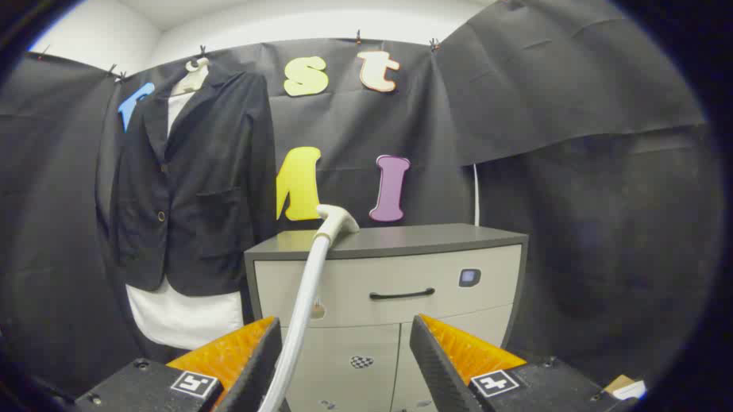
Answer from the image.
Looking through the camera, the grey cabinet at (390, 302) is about 40.5 centimeters away.
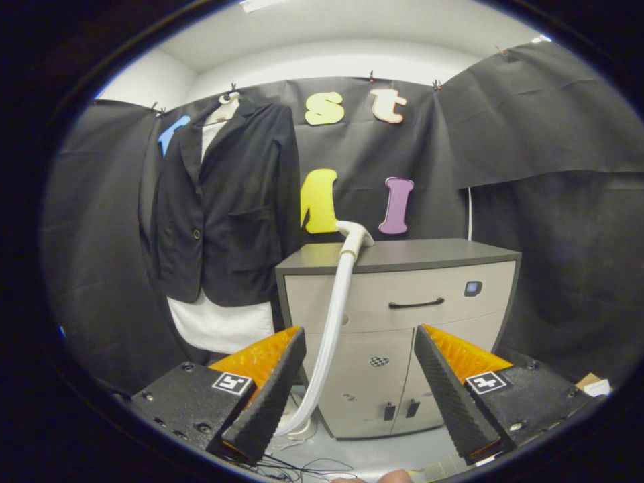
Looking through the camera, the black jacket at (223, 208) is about 46.4 centimeters away.
